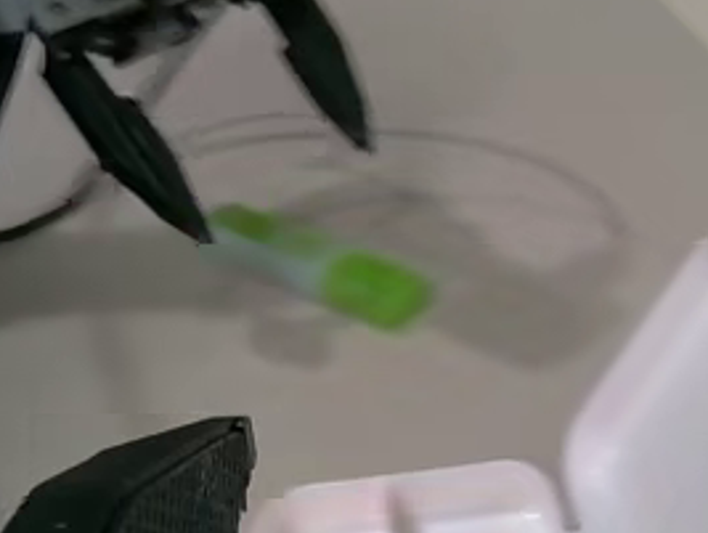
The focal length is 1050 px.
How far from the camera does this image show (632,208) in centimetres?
44.6

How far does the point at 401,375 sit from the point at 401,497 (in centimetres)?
6.5

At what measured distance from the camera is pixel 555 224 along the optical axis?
439 mm

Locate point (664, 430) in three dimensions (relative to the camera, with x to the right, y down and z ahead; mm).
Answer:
(80, 42, 261)

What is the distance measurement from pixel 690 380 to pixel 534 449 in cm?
8.3

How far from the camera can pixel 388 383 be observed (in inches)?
14.31

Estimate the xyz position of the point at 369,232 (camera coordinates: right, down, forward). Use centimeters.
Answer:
(0.7, -1.4, 44.6)

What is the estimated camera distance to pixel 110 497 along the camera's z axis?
0.255 ft

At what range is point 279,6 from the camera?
0.364 meters

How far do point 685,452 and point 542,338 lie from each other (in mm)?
127

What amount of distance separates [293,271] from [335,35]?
0.331ft

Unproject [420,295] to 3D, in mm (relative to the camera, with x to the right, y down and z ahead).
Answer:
(26, 11, 403)

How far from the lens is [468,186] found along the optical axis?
0.472 m

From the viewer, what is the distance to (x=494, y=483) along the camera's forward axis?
30.6 cm

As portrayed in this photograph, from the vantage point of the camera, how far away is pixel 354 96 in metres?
0.361

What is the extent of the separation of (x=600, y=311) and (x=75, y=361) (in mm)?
192

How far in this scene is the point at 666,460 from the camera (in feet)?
0.844

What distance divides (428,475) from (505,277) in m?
0.124
